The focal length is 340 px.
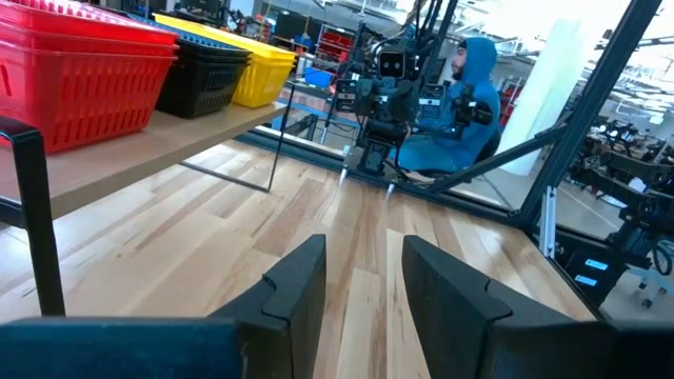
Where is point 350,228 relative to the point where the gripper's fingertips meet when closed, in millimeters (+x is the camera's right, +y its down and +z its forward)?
(6, 37, 415)

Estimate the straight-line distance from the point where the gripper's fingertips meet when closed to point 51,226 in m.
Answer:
0.140

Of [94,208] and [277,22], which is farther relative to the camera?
[277,22]

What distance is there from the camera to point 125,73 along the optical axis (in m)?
0.196

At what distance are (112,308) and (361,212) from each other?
39.1 centimetres

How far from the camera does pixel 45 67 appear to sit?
0.149m

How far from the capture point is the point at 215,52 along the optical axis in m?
0.304

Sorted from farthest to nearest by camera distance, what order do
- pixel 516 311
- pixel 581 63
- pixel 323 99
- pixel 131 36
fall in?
pixel 581 63, pixel 323 99, pixel 131 36, pixel 516 311

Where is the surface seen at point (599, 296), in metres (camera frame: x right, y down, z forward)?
(0.589, 0.236, 0.763)

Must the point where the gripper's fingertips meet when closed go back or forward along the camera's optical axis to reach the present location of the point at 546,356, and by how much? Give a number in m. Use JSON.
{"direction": "back", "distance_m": 0.064}

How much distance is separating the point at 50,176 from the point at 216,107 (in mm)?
204

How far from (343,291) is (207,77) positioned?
0.855ft

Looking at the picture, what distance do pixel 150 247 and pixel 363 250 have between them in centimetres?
26.3

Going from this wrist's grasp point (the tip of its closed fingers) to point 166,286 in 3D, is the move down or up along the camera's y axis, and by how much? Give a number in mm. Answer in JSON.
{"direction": "down", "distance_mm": 70}

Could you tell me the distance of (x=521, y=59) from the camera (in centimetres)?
325.7

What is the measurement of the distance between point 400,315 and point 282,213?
0.744 ft

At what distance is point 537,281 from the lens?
542mm

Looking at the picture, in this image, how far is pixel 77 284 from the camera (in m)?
0.290

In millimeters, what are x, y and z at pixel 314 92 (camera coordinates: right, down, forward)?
(-134, -538, 1832)

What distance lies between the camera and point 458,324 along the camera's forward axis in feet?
0.227

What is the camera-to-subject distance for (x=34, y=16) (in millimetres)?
139

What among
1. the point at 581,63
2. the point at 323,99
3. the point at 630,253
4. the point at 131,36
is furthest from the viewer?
the point at 581,63

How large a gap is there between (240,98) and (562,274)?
0.602 m

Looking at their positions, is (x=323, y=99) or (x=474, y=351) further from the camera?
(x=323, y=99)

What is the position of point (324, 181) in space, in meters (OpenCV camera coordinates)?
(-0.029, -0.021, 0.678)

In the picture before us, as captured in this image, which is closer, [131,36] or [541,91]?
[131,36]

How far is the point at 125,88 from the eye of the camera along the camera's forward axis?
0.203m
